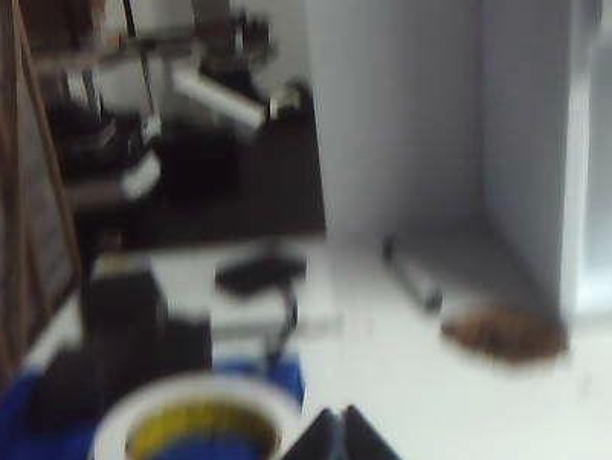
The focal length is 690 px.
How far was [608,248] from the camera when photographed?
21.42 inches

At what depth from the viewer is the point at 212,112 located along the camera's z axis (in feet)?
17.177

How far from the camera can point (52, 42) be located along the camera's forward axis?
3.304 m

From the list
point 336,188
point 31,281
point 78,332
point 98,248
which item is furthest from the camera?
point 98,248

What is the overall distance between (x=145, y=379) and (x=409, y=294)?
25.4 centimetres

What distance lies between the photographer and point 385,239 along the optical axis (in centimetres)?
73.8

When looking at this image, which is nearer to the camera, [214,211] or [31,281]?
[31,281]

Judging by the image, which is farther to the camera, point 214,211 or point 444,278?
point 214,211

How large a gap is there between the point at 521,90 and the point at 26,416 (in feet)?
1.462

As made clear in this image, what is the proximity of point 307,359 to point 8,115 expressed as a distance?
1907 mm

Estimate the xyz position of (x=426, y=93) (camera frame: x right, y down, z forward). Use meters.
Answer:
(0.125, -0.141, 0.721)

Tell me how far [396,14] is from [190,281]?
33.3 centimetres

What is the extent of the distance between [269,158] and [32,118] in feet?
6.716

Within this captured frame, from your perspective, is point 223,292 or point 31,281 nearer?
point 223,292

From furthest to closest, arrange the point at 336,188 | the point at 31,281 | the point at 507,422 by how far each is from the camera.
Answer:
the point at 31,281 → the point at 336,188 → the point at 507,422

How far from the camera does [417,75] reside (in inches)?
28.11

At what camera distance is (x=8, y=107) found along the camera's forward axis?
2161mm

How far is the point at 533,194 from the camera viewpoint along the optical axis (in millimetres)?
568

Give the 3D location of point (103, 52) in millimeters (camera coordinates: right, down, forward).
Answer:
(-955, -834, 3367)

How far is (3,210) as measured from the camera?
82.53 inches

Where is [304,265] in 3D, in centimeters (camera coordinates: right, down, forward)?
(-0.1, 3.4, 66.9)

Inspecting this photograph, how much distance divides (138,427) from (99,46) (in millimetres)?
3234

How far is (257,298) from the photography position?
0.632m
